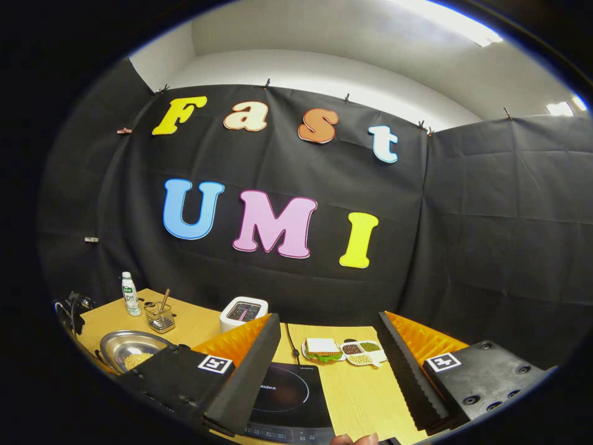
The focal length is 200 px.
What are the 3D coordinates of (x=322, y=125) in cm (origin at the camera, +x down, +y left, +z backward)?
(-64.3, -13.1, -103.1)

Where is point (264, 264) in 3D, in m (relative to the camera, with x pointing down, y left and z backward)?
(0.228, 0.162, -0.951)

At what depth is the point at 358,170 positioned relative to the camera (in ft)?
3.38

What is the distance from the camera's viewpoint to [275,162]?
3.233ft

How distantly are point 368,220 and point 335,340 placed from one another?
69.1 centimetres

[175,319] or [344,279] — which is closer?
[175,319]

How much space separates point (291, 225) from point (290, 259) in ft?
0.60

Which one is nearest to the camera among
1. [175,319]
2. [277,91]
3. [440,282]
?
[175,319]

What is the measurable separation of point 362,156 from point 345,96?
60.4 cm

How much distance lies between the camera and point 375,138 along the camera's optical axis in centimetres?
105.8

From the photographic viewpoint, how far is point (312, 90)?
1.08 metres

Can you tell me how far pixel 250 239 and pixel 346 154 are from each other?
0.72 metres

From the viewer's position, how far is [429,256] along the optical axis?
0.93 m

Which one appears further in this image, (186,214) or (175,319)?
(186,214)

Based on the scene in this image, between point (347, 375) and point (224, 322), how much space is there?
396 millimetres

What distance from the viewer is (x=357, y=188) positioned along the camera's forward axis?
3.345 feet

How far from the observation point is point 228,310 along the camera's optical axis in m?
0.55

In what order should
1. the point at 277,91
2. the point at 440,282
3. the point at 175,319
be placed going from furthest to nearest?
the point at 277,91
the point at 440,282
the point at 175,319

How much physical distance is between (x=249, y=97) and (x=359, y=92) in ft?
2.68

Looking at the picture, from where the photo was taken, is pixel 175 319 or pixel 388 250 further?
pixel 388 250

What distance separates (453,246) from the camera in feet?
2.62

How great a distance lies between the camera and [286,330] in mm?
718

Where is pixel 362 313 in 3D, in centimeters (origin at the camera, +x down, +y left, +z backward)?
(58.4, -35.9, -97.9)
